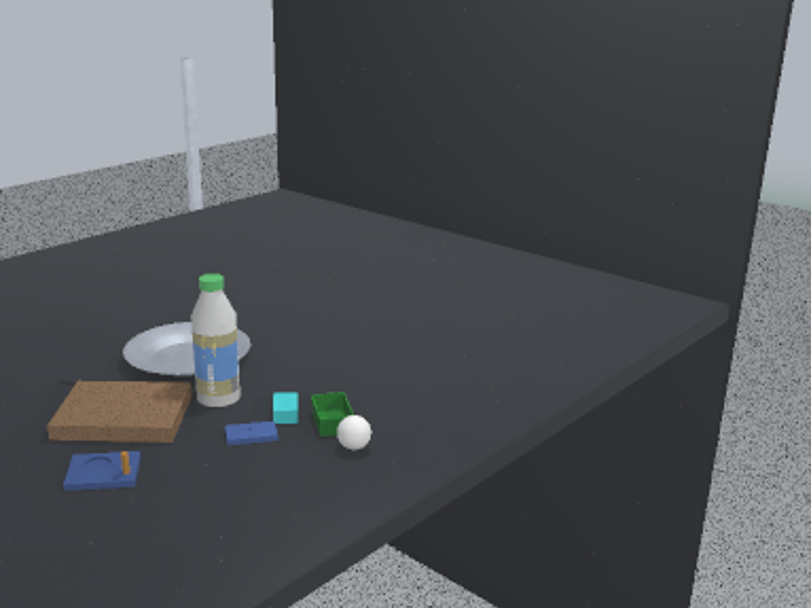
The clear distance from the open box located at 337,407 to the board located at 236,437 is 5.1 centimetres.
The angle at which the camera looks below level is 22 degrees.
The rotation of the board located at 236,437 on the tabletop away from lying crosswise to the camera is 14 degrees.
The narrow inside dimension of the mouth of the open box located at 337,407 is 3.9 centimetres.
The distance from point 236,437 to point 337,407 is 14.7 centimetres.
